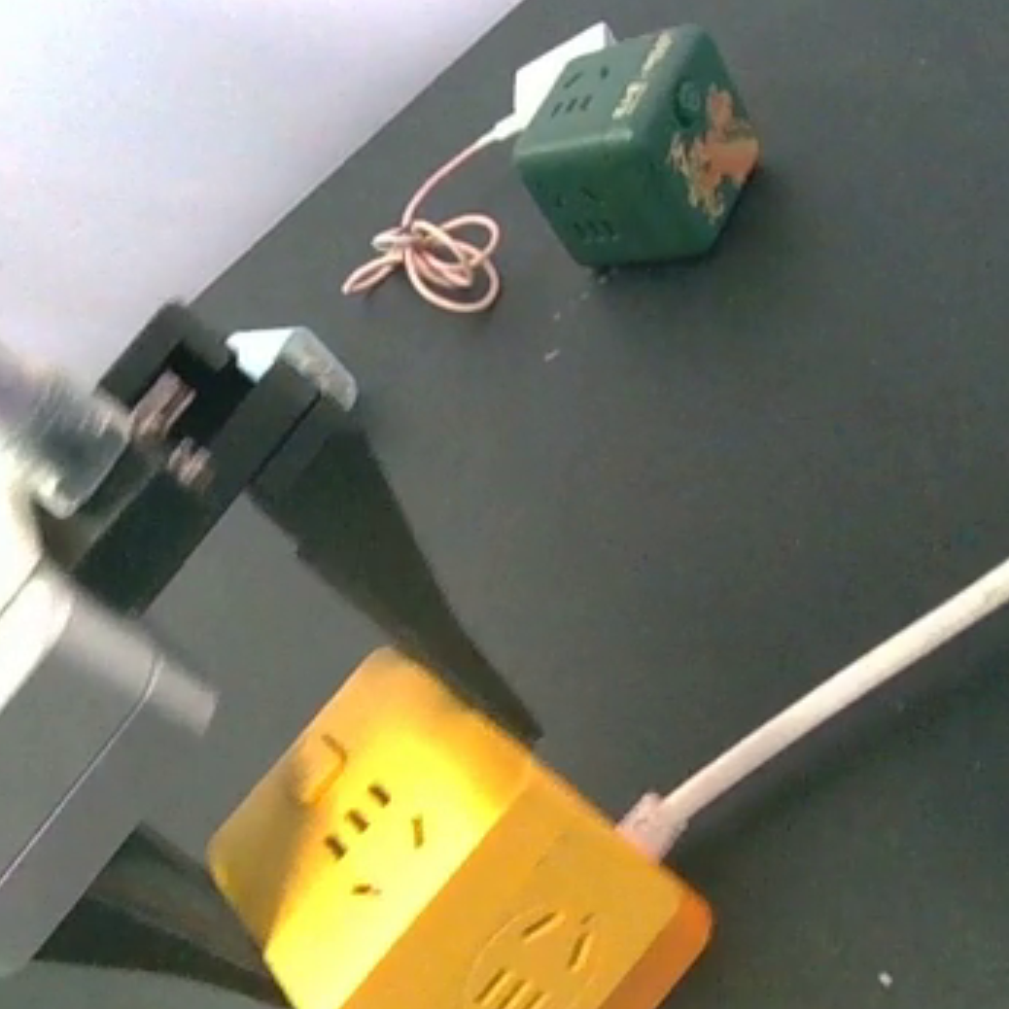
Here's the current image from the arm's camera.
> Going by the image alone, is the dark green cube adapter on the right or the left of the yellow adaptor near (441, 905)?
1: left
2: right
2
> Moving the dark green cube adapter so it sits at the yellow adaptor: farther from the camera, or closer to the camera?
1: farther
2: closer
2
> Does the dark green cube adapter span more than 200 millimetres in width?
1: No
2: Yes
1
